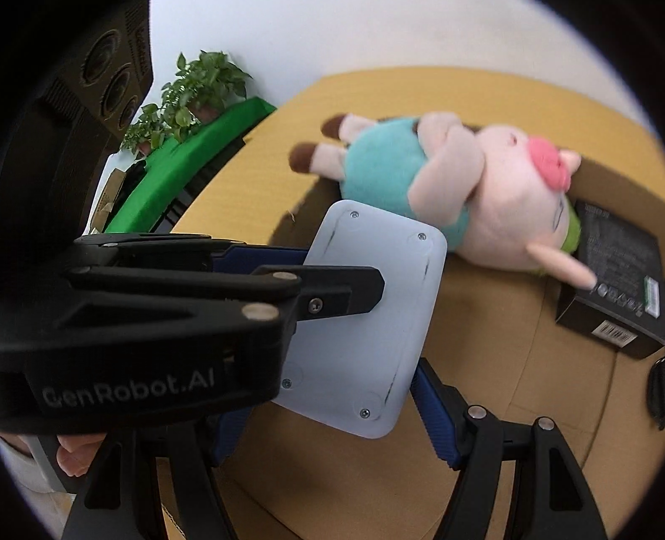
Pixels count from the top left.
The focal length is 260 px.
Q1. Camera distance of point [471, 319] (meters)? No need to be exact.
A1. 0.17 m

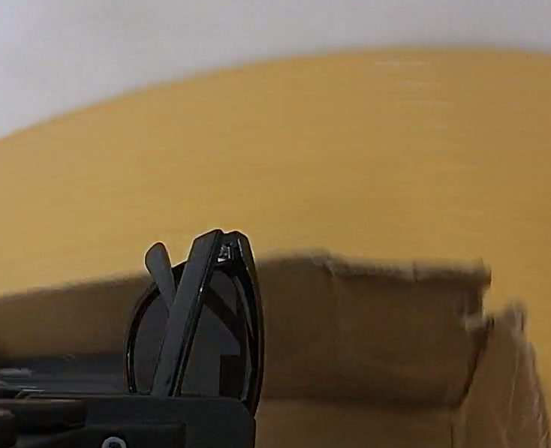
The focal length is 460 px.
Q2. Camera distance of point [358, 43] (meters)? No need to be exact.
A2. 0.63 m

